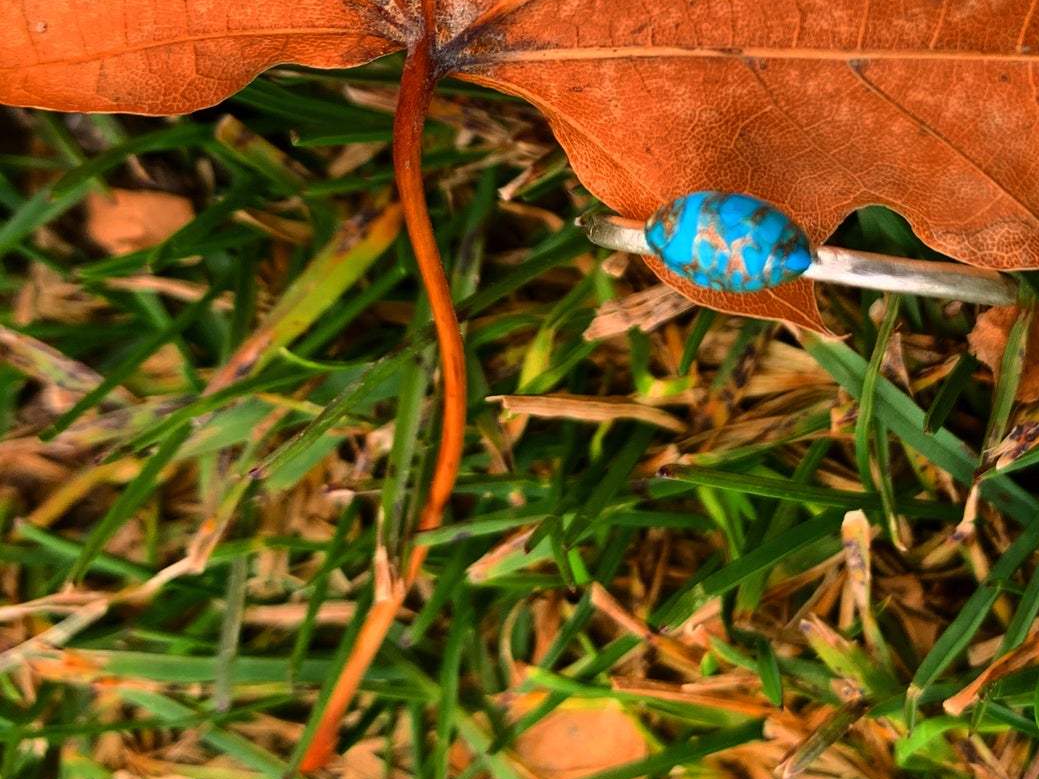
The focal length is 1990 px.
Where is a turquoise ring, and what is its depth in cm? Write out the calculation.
Position in the image: (779, 253)
Opposite edges: (580, 223), (1013, 292)
Size in the image = sqrt((1013 - 580)^2 + (292 - 223)^2) = 438 px
Actual size ≈ 1.9 cm
Depth = focal length * actual size / size in the image = 1990 * 1.9 / 438 = 8.6 cm
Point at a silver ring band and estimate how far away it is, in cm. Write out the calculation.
Position in the image: (843, 265)
Opposite edges: (578, 222), (1016, 291)
Size in the image = sqrt((1016 - 578)^2 + (291 - 222)^2) = 443 px
Actual size ≈ 2.1 cm
Depth = focal length * actual size / size in the image = 1990 * 2.1 / 443 = 9.4 cm
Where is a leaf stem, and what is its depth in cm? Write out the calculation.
Position in the image: (451, 399)
Opposite edges: (324, 763), (428, 47)
Size in the image = sqrt((428 - 324)^2 + (763 - 47)^2) = 724 px
Actual size ≈ 3.5 cm
Depth = focal length * actual size / size in the image = 1990 * 3.5 / 724 = 9.6 cm
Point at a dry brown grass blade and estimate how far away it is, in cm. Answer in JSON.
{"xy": [1036, 639], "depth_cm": 9.9}
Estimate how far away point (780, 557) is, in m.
0.10
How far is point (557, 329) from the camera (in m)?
0.10
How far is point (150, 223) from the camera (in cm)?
10.9
